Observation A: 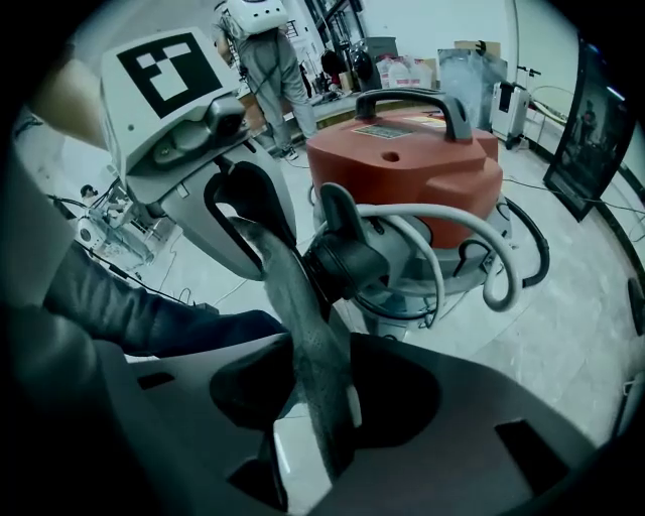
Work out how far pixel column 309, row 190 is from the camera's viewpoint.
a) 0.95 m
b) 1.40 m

a

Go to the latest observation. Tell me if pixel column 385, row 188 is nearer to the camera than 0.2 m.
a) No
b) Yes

b

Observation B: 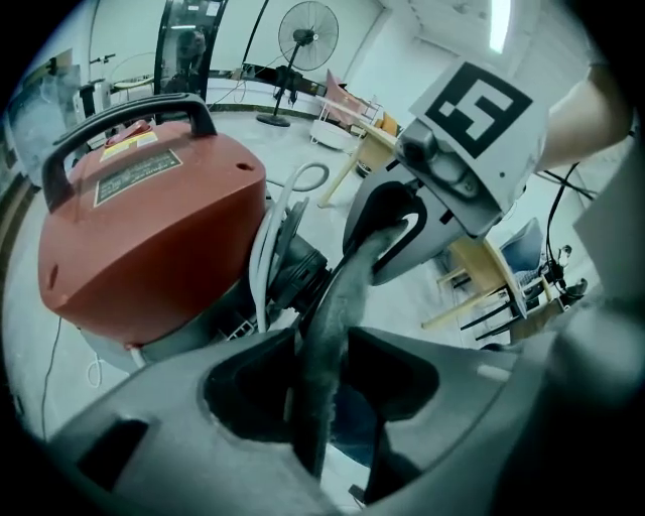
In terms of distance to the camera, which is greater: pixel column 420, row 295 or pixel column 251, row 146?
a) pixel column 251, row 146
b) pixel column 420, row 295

a

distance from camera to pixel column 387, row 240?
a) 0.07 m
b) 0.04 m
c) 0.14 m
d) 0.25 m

c

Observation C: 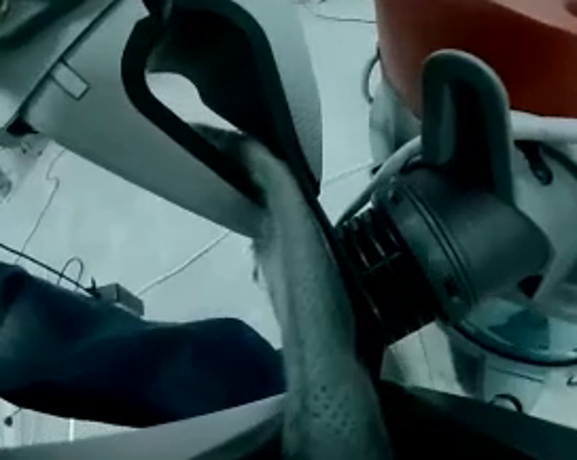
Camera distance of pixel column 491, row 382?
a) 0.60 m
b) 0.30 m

b

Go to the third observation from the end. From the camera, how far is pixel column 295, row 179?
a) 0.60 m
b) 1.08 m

b

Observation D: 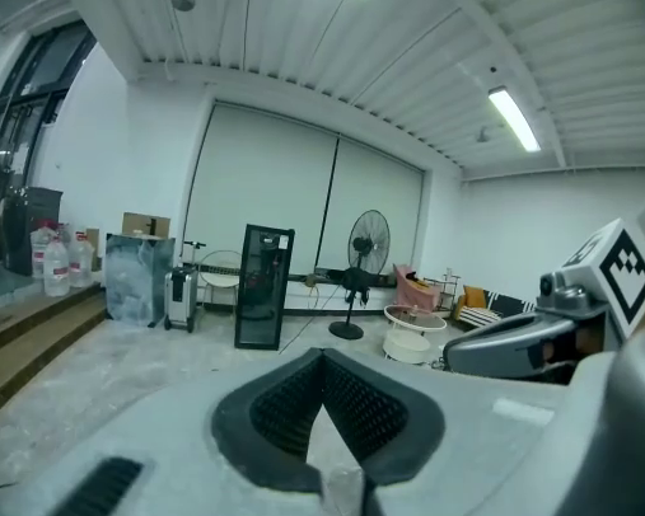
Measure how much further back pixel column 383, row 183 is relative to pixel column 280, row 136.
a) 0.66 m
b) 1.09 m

a

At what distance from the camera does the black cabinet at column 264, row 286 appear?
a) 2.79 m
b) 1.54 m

b

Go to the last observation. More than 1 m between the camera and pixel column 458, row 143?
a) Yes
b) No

a

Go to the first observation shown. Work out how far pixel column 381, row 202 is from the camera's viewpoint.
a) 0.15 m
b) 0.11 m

b

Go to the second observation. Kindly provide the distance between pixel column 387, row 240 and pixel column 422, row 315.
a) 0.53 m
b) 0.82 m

b

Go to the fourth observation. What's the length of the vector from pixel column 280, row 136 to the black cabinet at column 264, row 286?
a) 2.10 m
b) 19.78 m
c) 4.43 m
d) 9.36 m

a

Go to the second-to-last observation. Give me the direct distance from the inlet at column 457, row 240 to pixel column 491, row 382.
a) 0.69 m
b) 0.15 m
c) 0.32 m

c

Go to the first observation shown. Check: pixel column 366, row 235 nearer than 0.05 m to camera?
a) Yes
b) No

b

